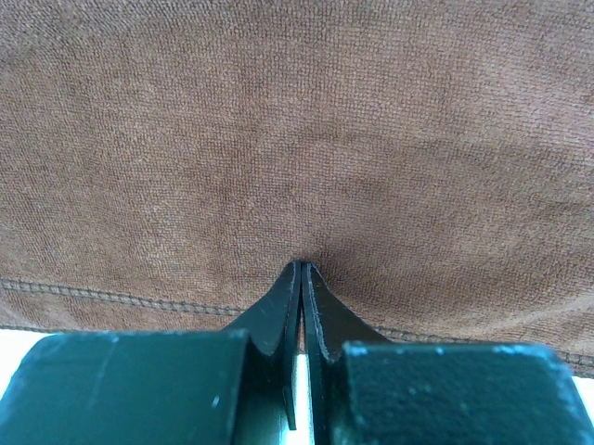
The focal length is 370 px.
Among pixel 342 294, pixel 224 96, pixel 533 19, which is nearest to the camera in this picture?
pixel 533 19

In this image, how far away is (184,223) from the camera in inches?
5.50

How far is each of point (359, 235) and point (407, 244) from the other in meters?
0.018

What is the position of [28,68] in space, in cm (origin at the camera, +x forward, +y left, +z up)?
(11.8, 9.0, 5.2)

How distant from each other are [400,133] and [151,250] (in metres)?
0.105

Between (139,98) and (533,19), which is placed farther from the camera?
(139,98)

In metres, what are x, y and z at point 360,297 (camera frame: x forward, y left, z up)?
(0.146, -0.022, -0.027)

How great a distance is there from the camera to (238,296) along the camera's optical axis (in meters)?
0.154

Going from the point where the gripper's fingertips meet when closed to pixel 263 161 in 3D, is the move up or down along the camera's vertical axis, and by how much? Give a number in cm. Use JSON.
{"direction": "up", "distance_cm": 4.0}

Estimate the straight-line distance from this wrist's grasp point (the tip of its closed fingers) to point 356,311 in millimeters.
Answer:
28

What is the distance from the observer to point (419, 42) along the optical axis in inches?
3.95

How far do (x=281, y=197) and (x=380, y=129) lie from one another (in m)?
0.041

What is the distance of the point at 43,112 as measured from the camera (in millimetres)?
125

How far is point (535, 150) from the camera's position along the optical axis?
0.110 meters

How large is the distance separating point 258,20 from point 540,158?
9.4 centimetres

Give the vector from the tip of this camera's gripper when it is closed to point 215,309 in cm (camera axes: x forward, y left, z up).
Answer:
(1.0, 3.7, -1.7)

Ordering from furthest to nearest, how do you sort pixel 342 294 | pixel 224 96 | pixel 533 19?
pixel 342 294 > pixel 224 96 > pixel 533 19

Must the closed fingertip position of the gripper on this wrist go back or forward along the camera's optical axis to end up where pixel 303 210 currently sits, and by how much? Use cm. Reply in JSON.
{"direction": "back", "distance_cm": 1.8}

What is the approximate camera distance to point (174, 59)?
111mm

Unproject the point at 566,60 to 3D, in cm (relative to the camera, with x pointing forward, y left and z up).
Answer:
(9.8, -7.1, 4.6)

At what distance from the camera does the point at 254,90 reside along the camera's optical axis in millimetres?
113

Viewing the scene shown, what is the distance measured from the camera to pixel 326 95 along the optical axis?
11.1 centimetres

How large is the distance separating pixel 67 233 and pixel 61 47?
0.072 m

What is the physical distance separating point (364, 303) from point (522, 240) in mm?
62

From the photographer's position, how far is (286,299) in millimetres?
102

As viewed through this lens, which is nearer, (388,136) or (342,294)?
(388,136)

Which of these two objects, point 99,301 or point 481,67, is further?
point 99,301
